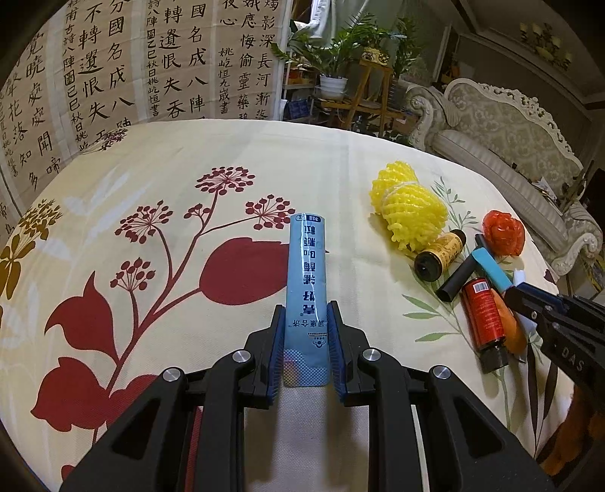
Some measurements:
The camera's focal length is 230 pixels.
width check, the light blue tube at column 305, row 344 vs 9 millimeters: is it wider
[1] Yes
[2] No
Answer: 1
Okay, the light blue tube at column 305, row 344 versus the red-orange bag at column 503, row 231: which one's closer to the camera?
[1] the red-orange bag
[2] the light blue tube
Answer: 2
